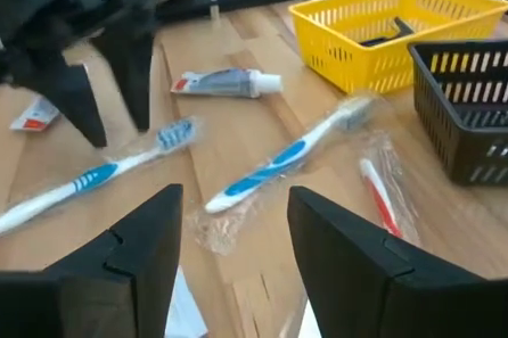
The small tube located at (231, 82) — how far ahead of the fingertips along the approach axis? Roughly is fine. Answer: 234 mm
How far must the end effector move forward until its tips are level with the blue-white toothbrush located at (177, 134)? Roughly is fine. Answer: 172 mm
Tell me the sideways offset of the blue-white toothbrush located at (177, 134) relative to the end effector. Roughly is fine. Answer: 34 mm left
Is the arm lined up on the small tube located at (231, 82), give or take 8.2 mm? Yes or no? Answer: no
